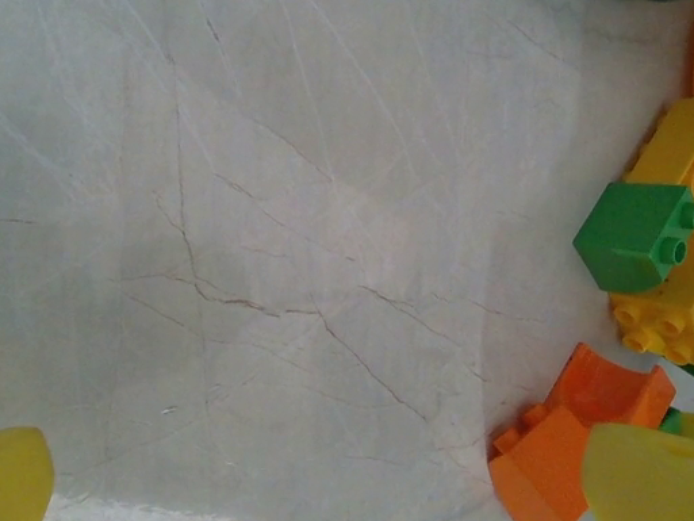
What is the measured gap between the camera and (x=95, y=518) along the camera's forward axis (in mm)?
120

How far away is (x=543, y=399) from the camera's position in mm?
213

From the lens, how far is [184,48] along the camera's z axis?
0.379 feet

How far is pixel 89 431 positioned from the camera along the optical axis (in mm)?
116

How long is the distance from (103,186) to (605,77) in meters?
0.184

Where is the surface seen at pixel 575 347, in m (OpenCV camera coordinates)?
(0.092, 0.035, 0.220)

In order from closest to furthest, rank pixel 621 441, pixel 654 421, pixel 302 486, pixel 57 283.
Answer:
pixel 621 441 → pixel 57 283 → pixel 302 486 → pixel 654 421

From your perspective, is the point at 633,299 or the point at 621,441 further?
the point at 633,299

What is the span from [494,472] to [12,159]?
7.24 inches

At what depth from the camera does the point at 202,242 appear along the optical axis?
0.410 ft

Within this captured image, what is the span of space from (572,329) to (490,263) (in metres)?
0.060

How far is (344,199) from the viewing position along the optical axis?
14.6 centimetres

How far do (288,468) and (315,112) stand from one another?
98 millimetres

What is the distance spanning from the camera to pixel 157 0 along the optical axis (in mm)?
111

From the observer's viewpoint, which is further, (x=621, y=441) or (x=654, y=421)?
(x=654, y=421)

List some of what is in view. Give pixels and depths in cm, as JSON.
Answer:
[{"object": "bare table", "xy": [223, 198], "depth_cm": 12.6}]

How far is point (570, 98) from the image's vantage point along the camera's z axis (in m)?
0.194

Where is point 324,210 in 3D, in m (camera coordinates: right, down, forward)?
(-0.006, -0.013, 0.143)
